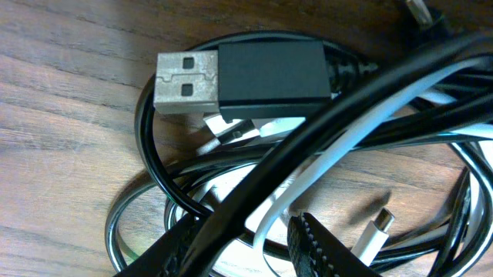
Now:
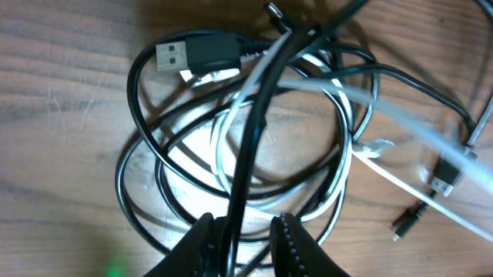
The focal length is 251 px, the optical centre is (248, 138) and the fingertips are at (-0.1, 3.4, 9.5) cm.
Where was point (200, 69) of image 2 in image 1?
[244, 113]
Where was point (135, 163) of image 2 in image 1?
[146, 217]
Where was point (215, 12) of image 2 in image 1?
[287, 20]
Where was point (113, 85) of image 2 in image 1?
[111, 124]
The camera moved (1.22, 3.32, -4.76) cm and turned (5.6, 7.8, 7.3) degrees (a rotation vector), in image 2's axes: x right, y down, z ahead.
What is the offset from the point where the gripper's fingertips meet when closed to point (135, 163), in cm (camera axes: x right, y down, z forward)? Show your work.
Match in image 1: (146, 217)
Lens distortion: small
With the camera's turn undone = (146, 217) rotated by (-5.6, -7.8, -7.3) degrees = (112, 268)
Parallax in y = 268 - 163 = 105 px
Pixels from centre = 268 - 138 = 130 px
Depth = (focal length × move down - pixels from centre × move ahead) / parallax = (251 × 3.32 - 130 × (-4.76)) / 105 = (833.32 - (-618.8)) / 105 = 1452.12 / 105 = 13.8 cm
Right of the camera = (x - centre x) × depth / focal length = (135 - 248) × 13.8 / 251 = -6.2 cm
Down from the camera = (y - centre y) × depth / focal length = (163 - 138) × 13.8 / 251 = 1.4 cm
From the fingertips = (right, down, depth) - fingertips = (-6.2, 1.4, 13.8) - (-0.1, 3.4, 9.5) = (-6.1, -2.0, 4.3) cm
Would closing now pinch that exact spot? no
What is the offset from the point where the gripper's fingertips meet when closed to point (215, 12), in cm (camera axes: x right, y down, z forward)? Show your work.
Match in image 1: (287, 20)
Lens distortion: small
With the camera's turn undone = (287, 20) rotated by (-5.6, -7.8, -7.3) degrees = (239, 48)
Parallax in y = 48 - 12 = 36 px
Pixels from centre = 48 - 138 = -90 px
Depth = (focal length × move down - pixels from centre × move ahead) / parallax = (251 × 3.32 - (-90) × (-4.76)) / 36 = (833.32 - 428.4) / 36 = 404.92 / 36 = 11.2 cm
Right of the camera = (x - centre x) × depth / focal length = (215 - 248) × 11.2 / 251 = -1.5 cm
Down from the camera = (y - centre y) × depth / focal length = (12 - 138) × 11.2 / 251 = -5.6 cm
From the fingertips = (right, down, depth) - fingertips = (-1.5, -5.6, 11.2) - (-0.1, 3.4, 9.5) = (-1.4, -9.0, 1.7) cm
Would closing now pinch that exact spot? no
